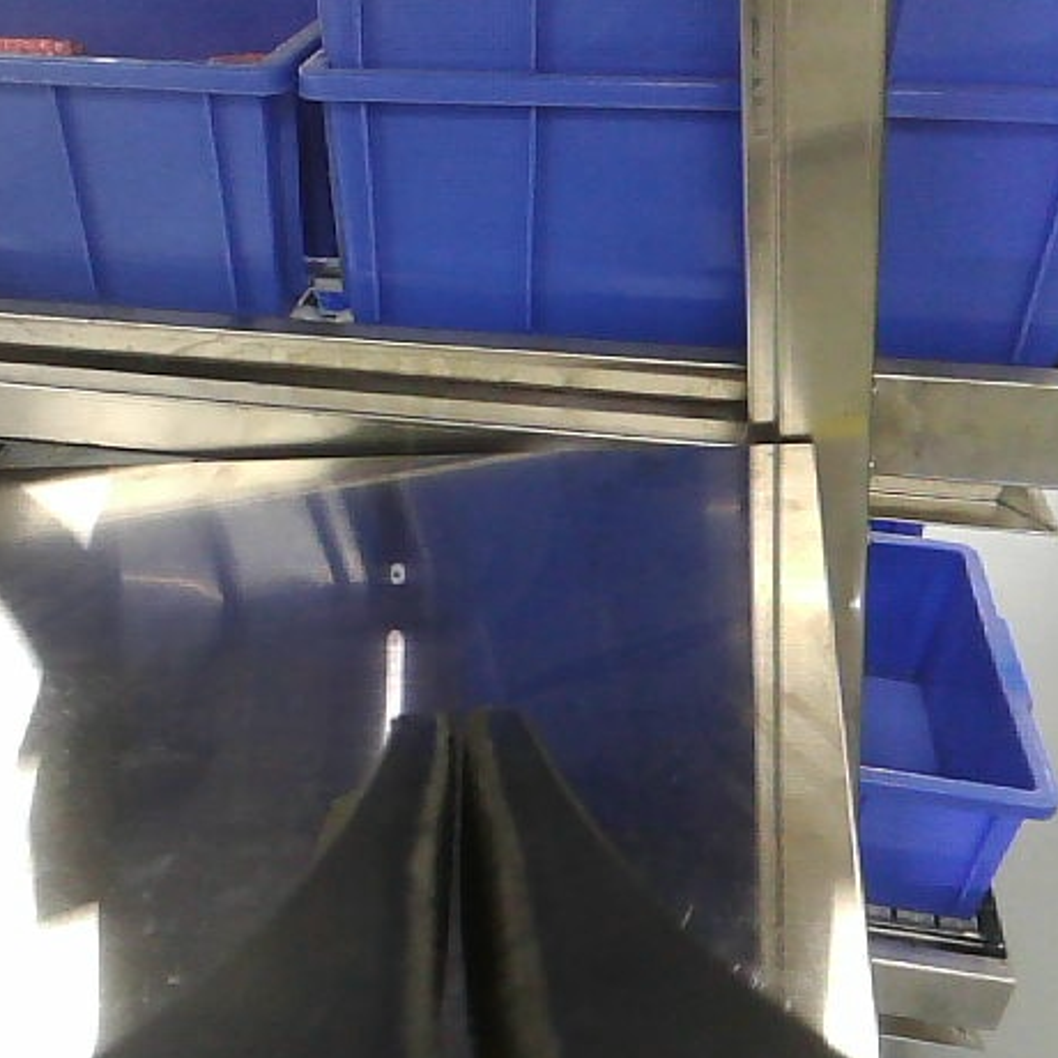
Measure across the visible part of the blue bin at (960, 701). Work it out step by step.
Actual span ≈ 37.2 cm
Edge pixels: (955, 914), (965, 548)
Apparent span = √((965 - 955)² + (914 - 548)²) = 366 px
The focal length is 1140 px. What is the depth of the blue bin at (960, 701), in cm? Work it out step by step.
Distance = focal length × actual span / apparent span = 1140 × 37.2 / 366 = 115.9 cm
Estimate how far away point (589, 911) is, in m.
0.08
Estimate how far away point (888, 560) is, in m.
1.23
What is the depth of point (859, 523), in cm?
65.2
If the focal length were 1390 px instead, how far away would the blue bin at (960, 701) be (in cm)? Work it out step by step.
Distance = focal length × actual span / apparent span = 1390 × 37.2 / 366 = 141.3 cm
